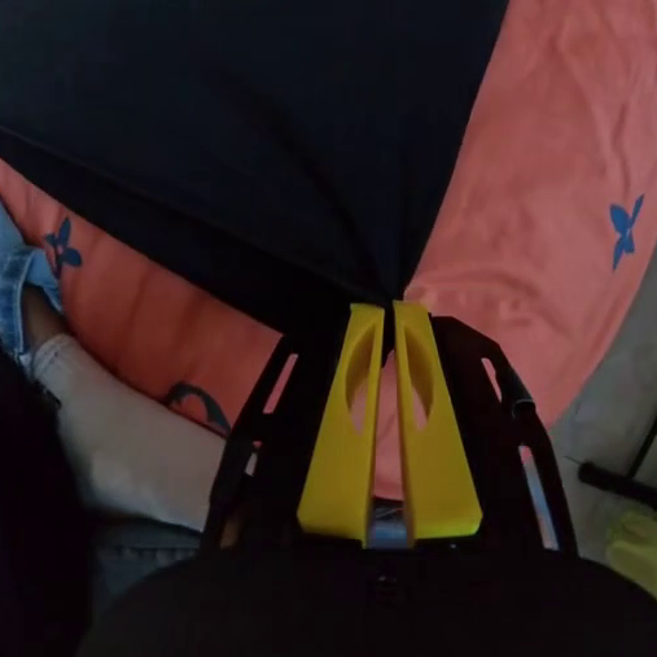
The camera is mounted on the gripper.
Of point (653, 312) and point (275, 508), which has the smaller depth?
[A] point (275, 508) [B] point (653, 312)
[A]
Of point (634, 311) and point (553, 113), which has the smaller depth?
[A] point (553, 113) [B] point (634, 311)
[A]
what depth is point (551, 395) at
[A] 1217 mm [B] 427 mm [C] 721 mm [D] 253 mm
[D]
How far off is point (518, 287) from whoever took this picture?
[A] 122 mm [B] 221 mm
[B]
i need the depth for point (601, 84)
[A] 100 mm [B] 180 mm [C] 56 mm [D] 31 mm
[B]
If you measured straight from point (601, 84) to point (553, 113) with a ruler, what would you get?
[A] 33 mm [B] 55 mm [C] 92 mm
[B]
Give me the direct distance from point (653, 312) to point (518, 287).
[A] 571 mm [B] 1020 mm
[B]
